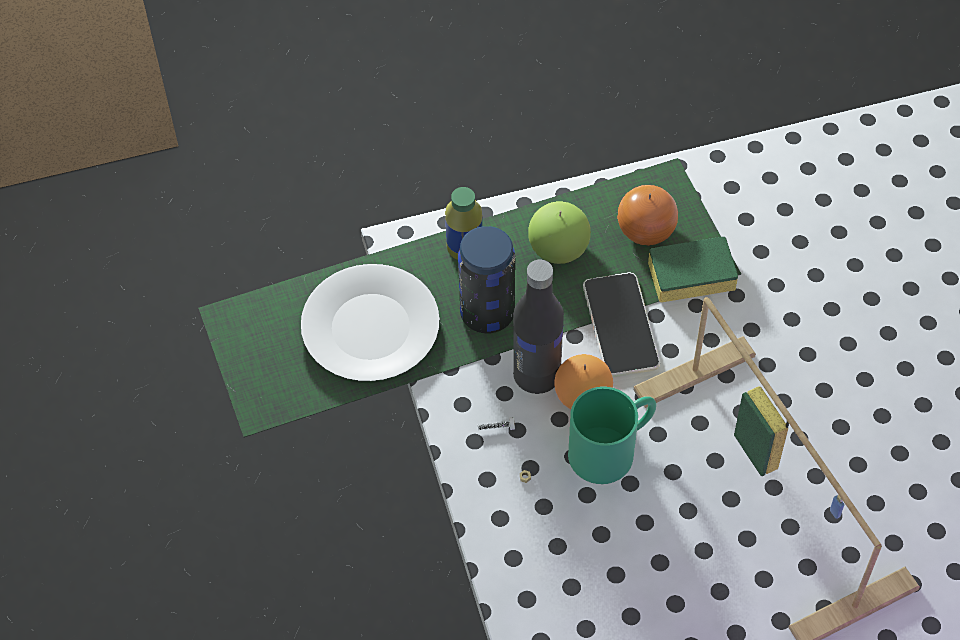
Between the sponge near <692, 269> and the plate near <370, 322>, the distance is 0.4 m.
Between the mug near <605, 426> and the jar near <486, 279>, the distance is 0.2 m.
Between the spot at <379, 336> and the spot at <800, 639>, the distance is 0.6 m.
